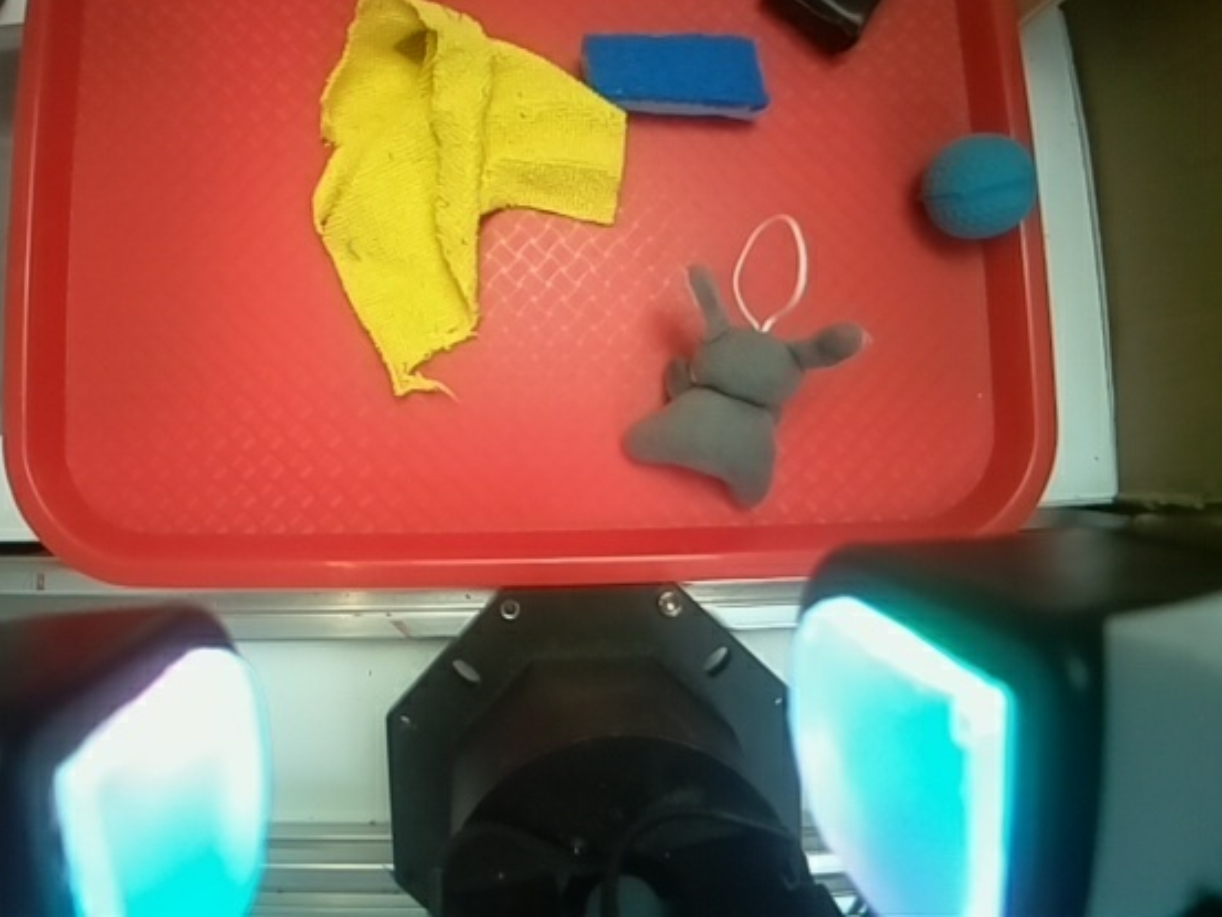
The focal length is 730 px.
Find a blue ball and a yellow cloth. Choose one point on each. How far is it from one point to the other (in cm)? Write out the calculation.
Blue ball: pixel (980, 186), depth ≈ 26.5 cm
Yellow cloth: pixel (443, 177), depth ≈ 26.9 cm
Offset across the image ≈ 20.1 cm
Depth offset = 26.9 - 26.5 = 0.4 cm
Distance = sqrt(offset across the image^2 + depth offset^2) = sqrt(20.1^2 + 0.4^2) = 20.1 cm
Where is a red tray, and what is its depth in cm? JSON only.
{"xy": [65, 299], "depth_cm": 28.7}
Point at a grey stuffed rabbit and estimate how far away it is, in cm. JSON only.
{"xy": [730, 398], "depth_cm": 25.5}
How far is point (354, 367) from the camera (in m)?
0.288
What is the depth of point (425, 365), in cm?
28.7
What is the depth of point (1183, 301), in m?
0.265
